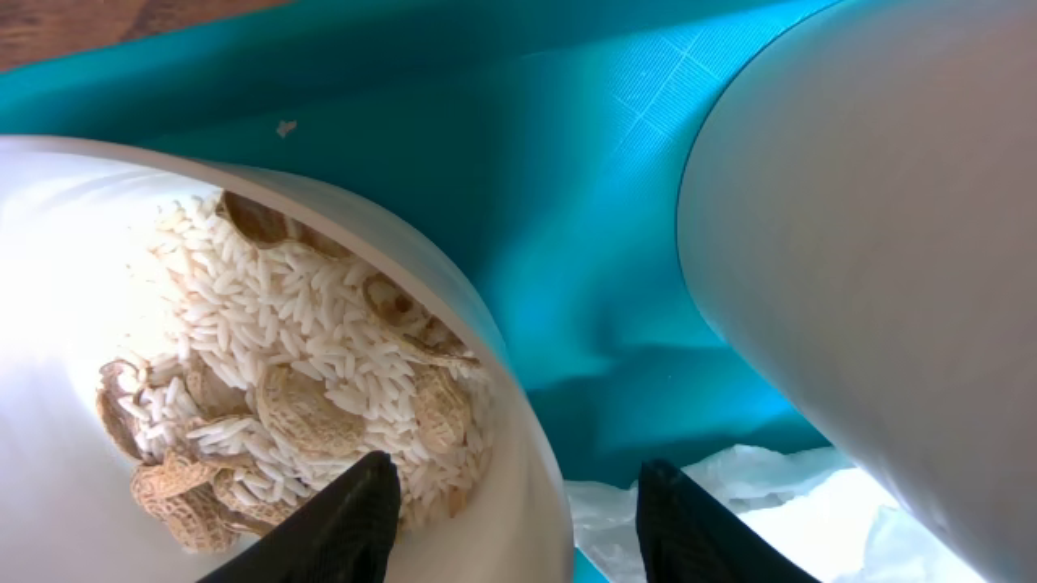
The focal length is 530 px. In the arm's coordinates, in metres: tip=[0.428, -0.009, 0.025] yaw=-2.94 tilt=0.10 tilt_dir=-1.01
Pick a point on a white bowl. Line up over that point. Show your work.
White bowl: at (62, 242)
Where the gripper would land: (519, 398)
Offset right in the image ≈ -0.087 m
Offset up in the image ≈ 0.038 m
Image right, in the arm's axes = (cos(yaw), sin(yaw)) = (cos(-2.94), sin(-2.94)) = (-0.980, -0.200)
Image up, in the arm's axes = (-sin(yaw), cos(yaw)) = (0.200, -0.980)
Move = offset right × image right + offset up × image up = -0.087 × (-0.980, -0.200) + 0.038 × (0.200, -0.980) = (0.093, -0.020) m
Target = tip + move = (0.428, -0.009) + (0.093, -0.020) = (0.521, -0.029) m
Distance to move = √(0.093² + (-0.020)²) = 0.095 m
Lined up to begin with (within 0.02 m)? 0.095 ≥ 0.02, so no
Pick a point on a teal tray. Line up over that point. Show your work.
Teal tray: at (503, 114)
Where the gripper would land: (519, 398)
Offset right in the image ≈ -0.004 m
Offset up in the image ≈ 0.062 m
Image right, in the arm's axes = (cos(yaw), sin(yaw)) = (cos(-2.94), sin(-2.94)) = (-0.980, -0.200)
Image up, in the arm's axes = (-sin(yaw), cos(yaw)) = (0.200, -0.980)
Move = offset right × image right + offset up × image up = -0.004 × (-0.980, -0.200) + 0.062 × (0.200, -0.980) = (0.016, -0.060) m
Target = tip + move = (0.428, -0.009) + (0.016, -0.060) = (0.444, -0.069) m
Distance to move = √(0.016² + (-0.060)²) = 0.062 m
Lined up to begin with (within 0.02 m)? 0.062 ≥ 0.02, so no
